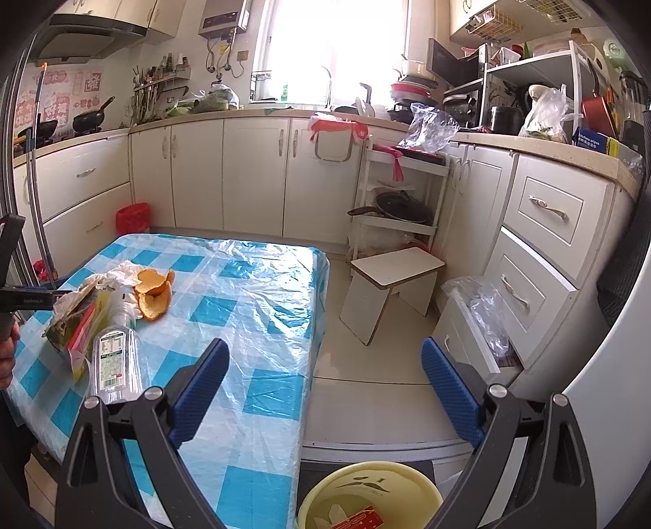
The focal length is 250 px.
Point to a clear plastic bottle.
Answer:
(116, 358)

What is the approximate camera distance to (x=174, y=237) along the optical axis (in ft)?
1.626

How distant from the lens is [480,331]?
522mm

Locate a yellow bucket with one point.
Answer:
[326, 492]

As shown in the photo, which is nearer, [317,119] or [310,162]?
[317,119]

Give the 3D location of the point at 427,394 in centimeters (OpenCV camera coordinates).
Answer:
(32.7, 38.9, 68.6)

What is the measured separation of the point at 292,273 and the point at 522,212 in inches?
22.96

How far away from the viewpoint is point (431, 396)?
679 millimetres

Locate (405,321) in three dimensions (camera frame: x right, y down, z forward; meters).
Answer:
(0.335, 0.200, 0.993)

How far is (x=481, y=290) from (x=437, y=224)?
0.534m

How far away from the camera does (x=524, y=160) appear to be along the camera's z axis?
447 mm

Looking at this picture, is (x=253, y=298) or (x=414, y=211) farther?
(x=414, y=211)

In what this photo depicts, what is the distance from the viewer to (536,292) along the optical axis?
414mm

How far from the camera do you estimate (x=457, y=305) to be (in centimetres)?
64.0

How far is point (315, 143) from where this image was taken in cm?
105.3

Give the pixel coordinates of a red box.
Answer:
(360,519)

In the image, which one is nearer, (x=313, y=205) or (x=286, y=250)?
(x=286, y=250)

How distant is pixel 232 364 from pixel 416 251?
2.975 ft

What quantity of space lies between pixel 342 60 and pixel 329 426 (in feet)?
6.717

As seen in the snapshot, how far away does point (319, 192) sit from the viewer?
1.247 meters
